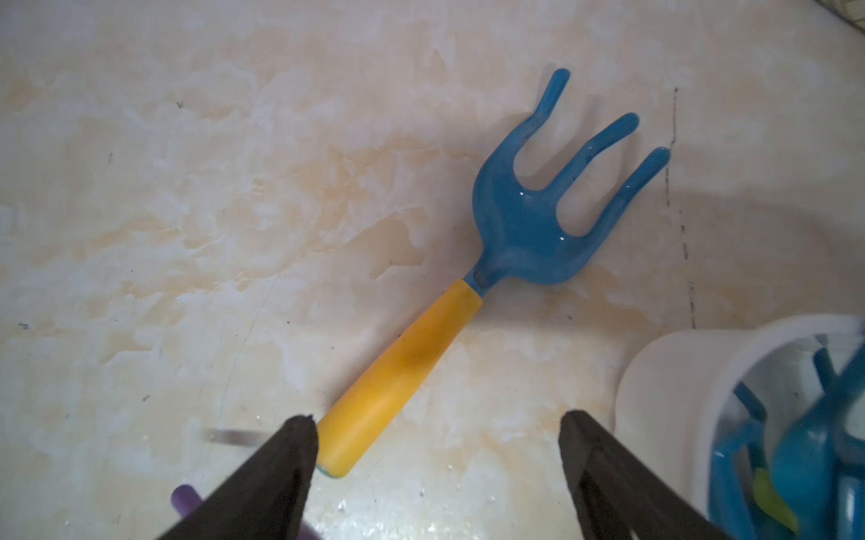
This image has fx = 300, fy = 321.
How far ahead along the tool axis is the yellow handle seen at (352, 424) from the TCP (centimetres)? Tell me briefly.

Roughly 3.0 cm ahead of the tips.

Do I correct left or right to get aligned with the yellow handle? Tell me briefly.

Left, I think.

